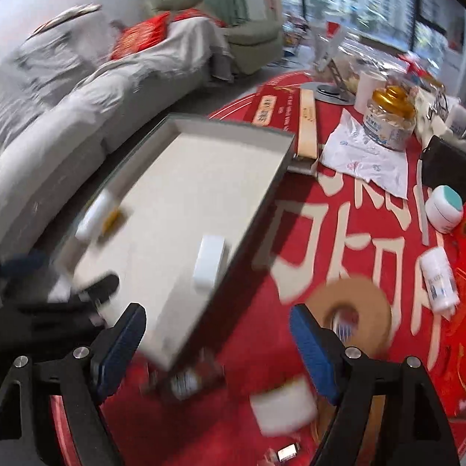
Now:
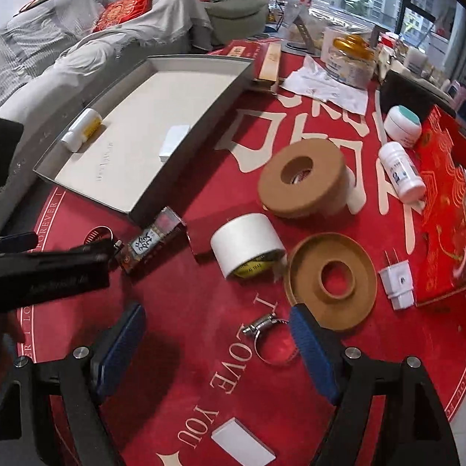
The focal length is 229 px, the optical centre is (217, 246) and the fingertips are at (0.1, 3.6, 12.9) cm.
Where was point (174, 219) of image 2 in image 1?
[214, 368]
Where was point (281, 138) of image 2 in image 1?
[323, 248]
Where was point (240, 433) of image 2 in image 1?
out of view
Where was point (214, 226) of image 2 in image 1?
[253, 376]
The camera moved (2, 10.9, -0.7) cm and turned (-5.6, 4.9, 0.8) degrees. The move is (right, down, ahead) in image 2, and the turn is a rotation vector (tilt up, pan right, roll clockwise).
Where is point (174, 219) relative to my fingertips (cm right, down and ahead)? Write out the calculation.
In image 1: (214, 368)
Lens distortion: too large to triangulate
Depth by eye ≈ 19.3 cm
Right of the camera = (x − centre x) × depth ÷ focal length = (174 − 217) × 19.3 ÷ 229 = -3.6 cm
Down from the camera = (y − centre y) × depth ÷ focal length = (219 − 246) × 19.3 ÷ 229 = -2.3 cm
Offset = (right, down, depth) − fingertips = (-3.6, -2.3, 19.3) − (0.1, 3.6, 12.9) = (-3.7, -5.9, 6.4) cm
Between the fingers? no
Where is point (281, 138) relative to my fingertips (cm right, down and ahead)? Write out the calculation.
In image 1: (323, 248)
Lens distortion: too large to triangulate
Depth by eye ≈ 25.2 cm
Right of the camera ≈ 7.8 cm
Down from the camera ≈ -13.2 cm
Offset = (right, down, depth) − fingertips = (7.8, -13.2, 25.2) − (0.1, 3.6, 12.9) = (7.7, -16.8, 12.3) cm
Between the fingers? no
